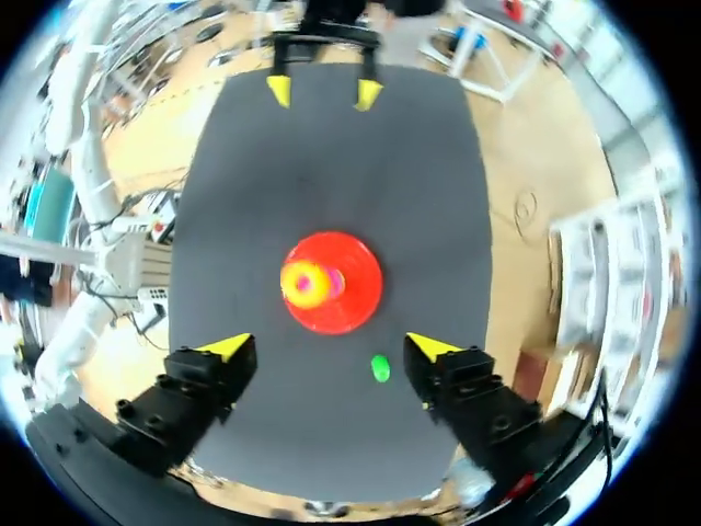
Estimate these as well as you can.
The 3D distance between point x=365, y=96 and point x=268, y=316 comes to 38.1 centimetres.
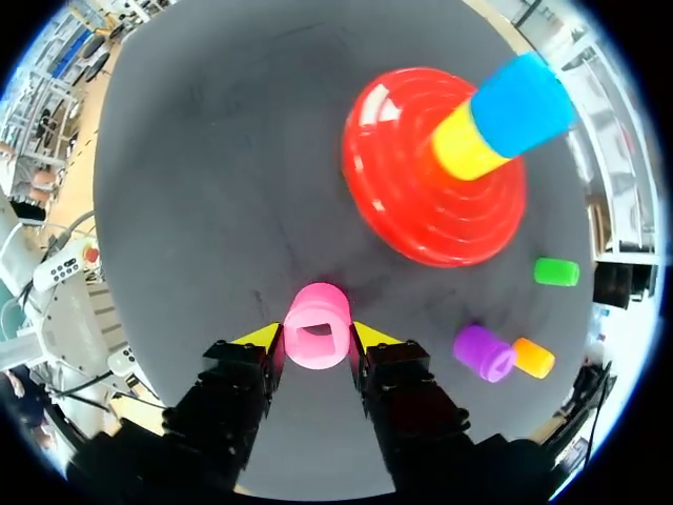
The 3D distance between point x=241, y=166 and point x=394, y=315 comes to 16.4 centimetres.
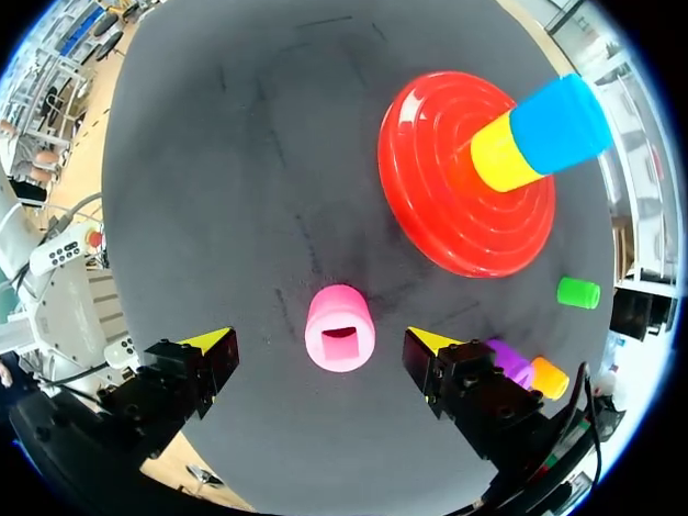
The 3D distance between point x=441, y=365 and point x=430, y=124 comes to 14.1 centimetres.
